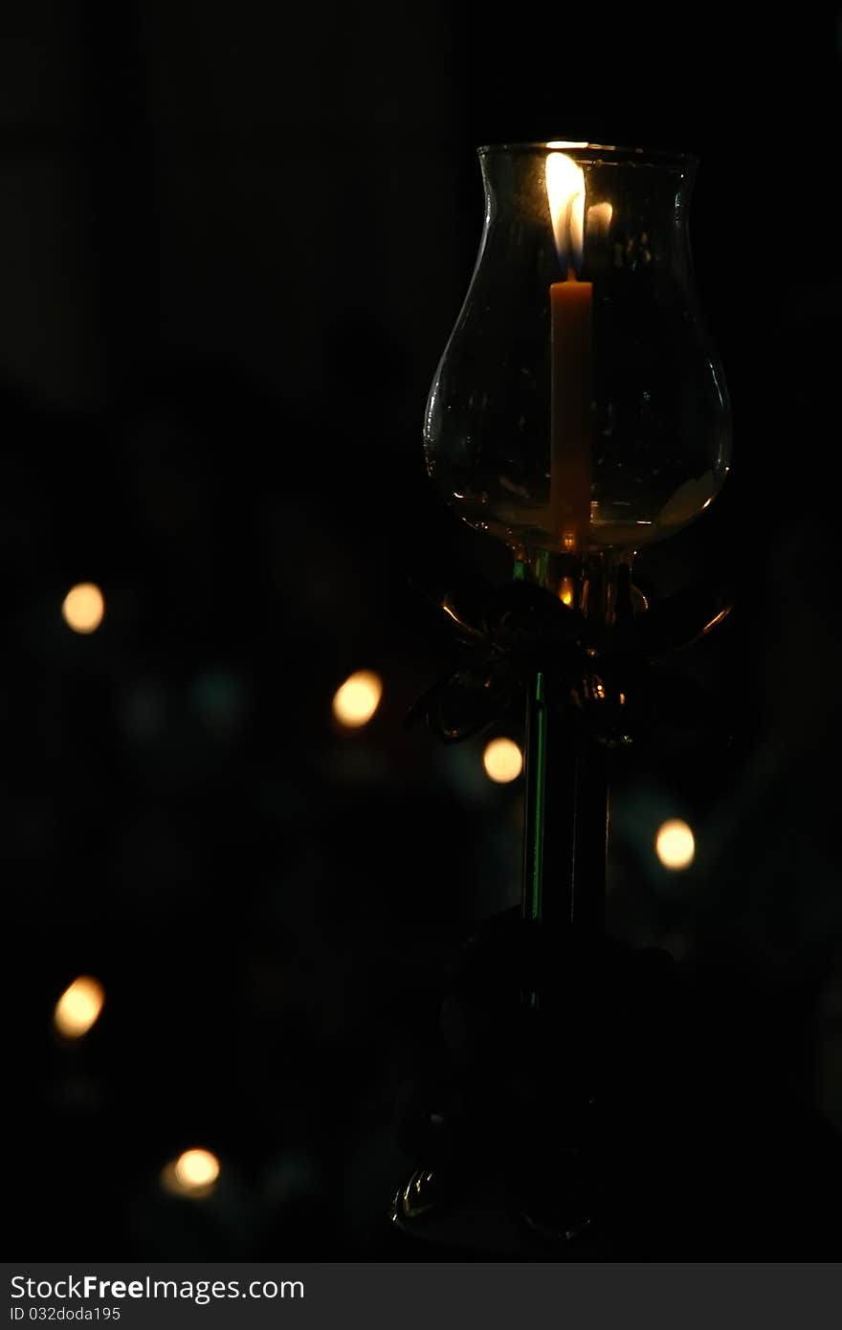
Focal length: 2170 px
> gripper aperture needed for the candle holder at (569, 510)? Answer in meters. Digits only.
0.109
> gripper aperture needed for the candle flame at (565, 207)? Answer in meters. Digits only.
0.013
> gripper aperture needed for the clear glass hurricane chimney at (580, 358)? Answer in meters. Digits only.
0.107
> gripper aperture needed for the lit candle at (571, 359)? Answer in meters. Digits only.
0.015
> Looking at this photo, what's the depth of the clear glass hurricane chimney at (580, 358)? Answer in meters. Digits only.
0.808
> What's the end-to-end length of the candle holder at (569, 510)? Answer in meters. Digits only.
0.429
